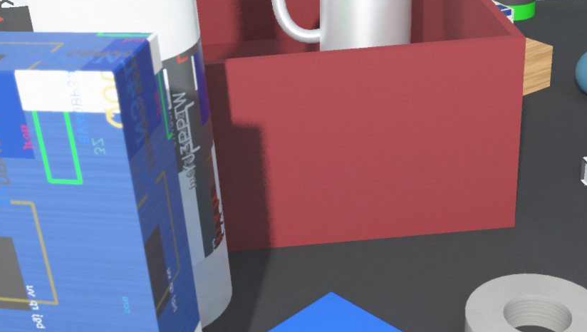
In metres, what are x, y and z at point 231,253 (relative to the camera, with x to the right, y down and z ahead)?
(-0.037, 0.052, 0.507)

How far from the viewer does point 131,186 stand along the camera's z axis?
0.27 metres

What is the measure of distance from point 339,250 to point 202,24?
395mm

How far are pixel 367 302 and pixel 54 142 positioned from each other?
23.2 centimetres

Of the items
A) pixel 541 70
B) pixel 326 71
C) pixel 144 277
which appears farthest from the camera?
pixel 541 70

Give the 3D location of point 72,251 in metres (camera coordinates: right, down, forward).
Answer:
(-0.077, 0.029, 0.292)

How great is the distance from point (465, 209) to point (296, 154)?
0.11m

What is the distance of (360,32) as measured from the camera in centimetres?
58.3

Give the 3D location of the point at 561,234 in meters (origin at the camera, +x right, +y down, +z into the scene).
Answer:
(0.159, 0.041, 0.500)

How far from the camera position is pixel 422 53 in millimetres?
457

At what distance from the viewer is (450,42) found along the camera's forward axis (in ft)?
1.50

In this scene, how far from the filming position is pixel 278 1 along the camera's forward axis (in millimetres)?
617

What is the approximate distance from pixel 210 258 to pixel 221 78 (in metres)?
0.10

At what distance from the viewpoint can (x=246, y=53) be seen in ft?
2.65

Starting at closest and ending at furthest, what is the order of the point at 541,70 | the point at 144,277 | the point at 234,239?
the point at 144,277, the point at 234,239, the point at 541,70

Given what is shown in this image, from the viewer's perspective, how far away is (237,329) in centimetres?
44.2

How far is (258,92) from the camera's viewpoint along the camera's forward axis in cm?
46.2

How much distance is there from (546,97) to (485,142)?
0.712 ft

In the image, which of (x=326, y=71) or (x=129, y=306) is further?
(x=326, y=71)

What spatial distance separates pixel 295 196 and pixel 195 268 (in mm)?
90

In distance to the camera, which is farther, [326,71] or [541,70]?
[541,70]

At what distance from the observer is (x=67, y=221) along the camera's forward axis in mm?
286

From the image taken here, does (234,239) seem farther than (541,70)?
No
